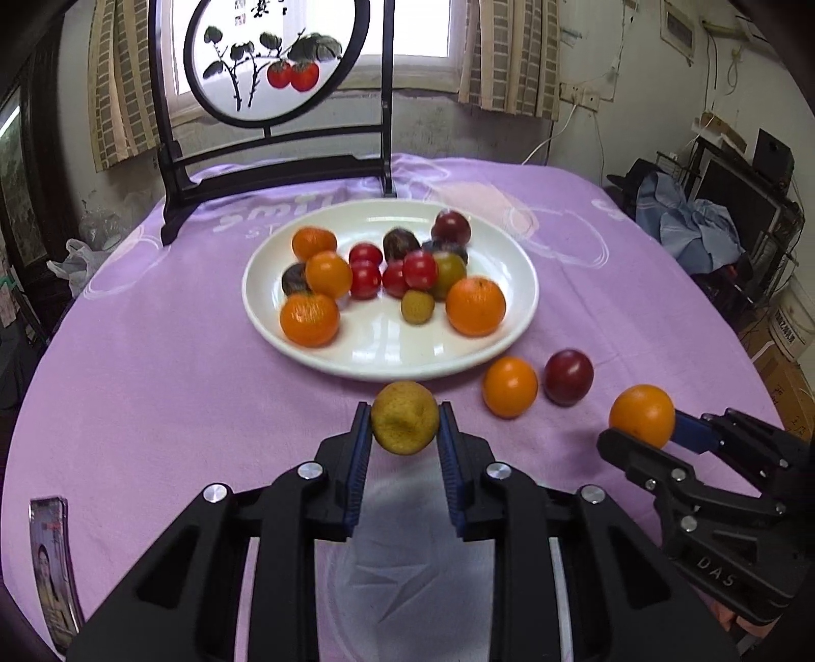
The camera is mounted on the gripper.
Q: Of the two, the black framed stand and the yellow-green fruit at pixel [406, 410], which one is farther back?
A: black framed stand
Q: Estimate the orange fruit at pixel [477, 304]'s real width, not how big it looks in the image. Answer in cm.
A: 4.4
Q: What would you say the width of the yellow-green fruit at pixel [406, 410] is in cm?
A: 2.4
